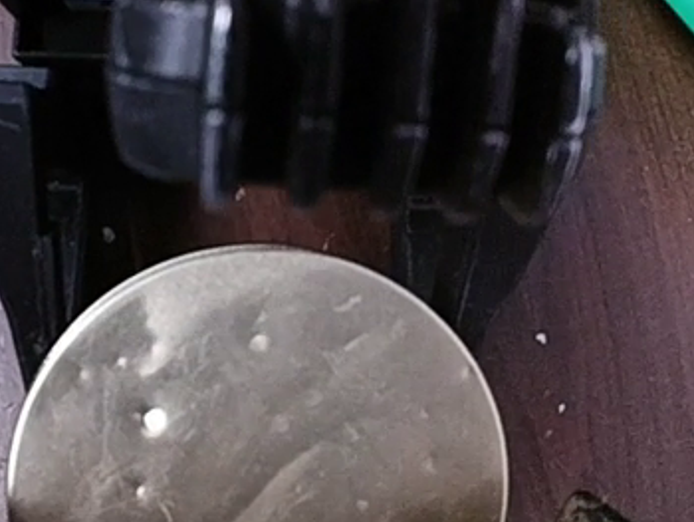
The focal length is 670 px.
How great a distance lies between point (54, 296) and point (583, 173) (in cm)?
15.1

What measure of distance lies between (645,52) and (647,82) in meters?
0.011

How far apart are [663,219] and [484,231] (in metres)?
0.106

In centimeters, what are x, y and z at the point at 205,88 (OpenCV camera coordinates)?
(-0.8, -1.0, 3.7)

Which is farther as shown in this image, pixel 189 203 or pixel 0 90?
pixel 189 203

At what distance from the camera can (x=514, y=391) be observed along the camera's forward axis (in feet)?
0.600

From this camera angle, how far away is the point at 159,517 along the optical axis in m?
0.095

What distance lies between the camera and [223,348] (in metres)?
0.100

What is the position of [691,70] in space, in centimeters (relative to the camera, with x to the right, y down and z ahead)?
(12.1, -6.1, 20.6)

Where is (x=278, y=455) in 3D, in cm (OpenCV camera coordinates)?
(-1.0, 3.0, 10.1)

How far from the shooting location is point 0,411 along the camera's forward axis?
154 millimetres

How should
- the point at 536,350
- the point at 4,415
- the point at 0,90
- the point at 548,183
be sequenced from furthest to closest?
the point at 536,350 → the point at 4,415 → the point at 0,90 → the point at 548,183

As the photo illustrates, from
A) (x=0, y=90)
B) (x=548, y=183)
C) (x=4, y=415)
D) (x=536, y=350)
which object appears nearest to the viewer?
(x=548, y=183)

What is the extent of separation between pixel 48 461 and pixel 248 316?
0.125ft

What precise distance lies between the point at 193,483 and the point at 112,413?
1.6cm

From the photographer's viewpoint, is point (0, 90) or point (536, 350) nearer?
point (0, 90)

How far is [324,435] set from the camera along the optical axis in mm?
103

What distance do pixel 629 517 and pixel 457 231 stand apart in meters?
0.125

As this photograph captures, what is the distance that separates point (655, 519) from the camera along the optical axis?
0.190m

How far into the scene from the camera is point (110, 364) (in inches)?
3.76

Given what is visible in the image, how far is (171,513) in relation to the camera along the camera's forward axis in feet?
0.312

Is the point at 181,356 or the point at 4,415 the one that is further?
the point at 4,415

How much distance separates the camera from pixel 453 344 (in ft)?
0.361
